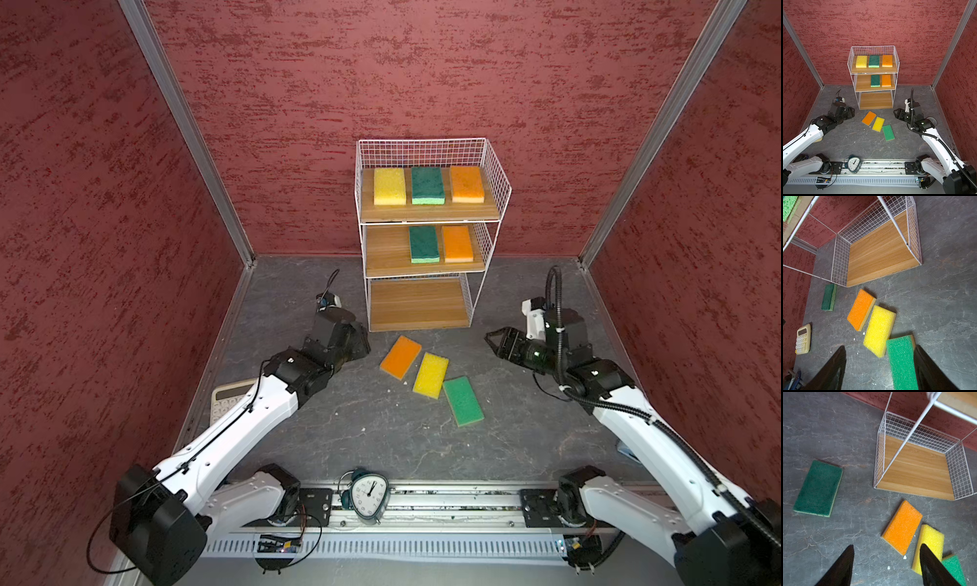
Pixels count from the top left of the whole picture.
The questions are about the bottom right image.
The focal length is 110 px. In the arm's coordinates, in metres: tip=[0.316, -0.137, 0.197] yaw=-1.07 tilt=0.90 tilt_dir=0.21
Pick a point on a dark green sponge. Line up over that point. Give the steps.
Dark green sponge: at (818, 488)
Spot straight below the gripper: (858, 541)
Error right in the picture ≈ -0.099 m
Error up in the picture ≈ 0.104 m
Picture right, in the arm's axes = (cos(yaw), sin(yaw)) = (cos(-1.07), sin(-1.07)) = (0.480, -0.877)
Picture up, in the arm's axes = (-sin(yaw), cos(yaw)) = (0.877, 0.480)
Move = error right * picture right + error up * picture up = -0.099 * (0.480, -0.877) + 0.104 * (0.877, 0.480) = (0.044, 0.137) m
Goal = tip + move = (0.316, -0.137) + (0.044, 0.137) = (0.360, 0.000) m
Distance to move = sqrt(0.044^2 + 0.137^2) = 0.144 m
Lined up before moving (within 0.02 m)? 0.144 >= 0.02, so no
